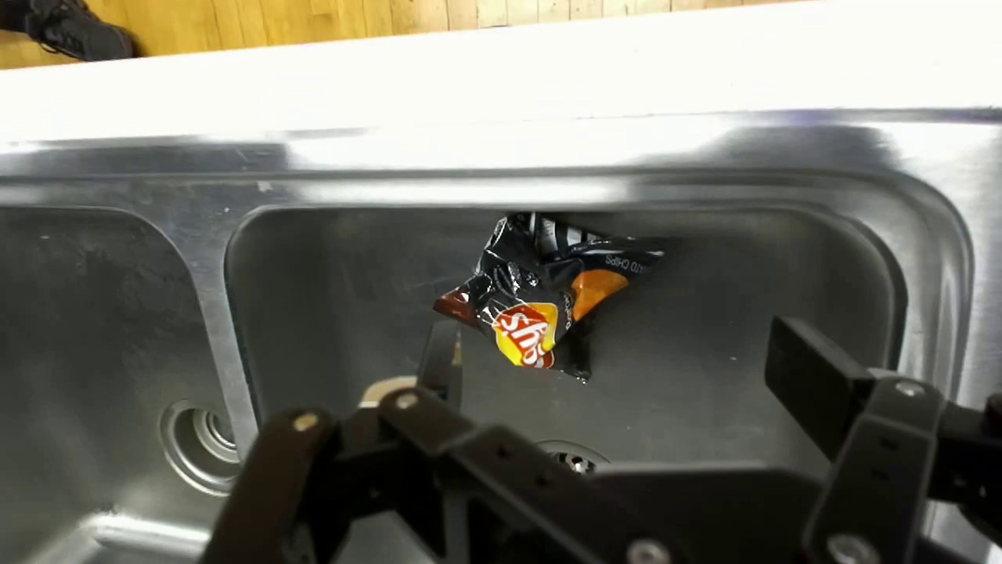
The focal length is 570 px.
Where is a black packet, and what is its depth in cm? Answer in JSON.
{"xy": [542, 291], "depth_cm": 38.4}
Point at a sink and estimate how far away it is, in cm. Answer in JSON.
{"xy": [704, 193], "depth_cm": 25.2}
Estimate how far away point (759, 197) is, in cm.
24.7
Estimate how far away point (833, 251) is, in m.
0.26
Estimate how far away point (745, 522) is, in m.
0.08
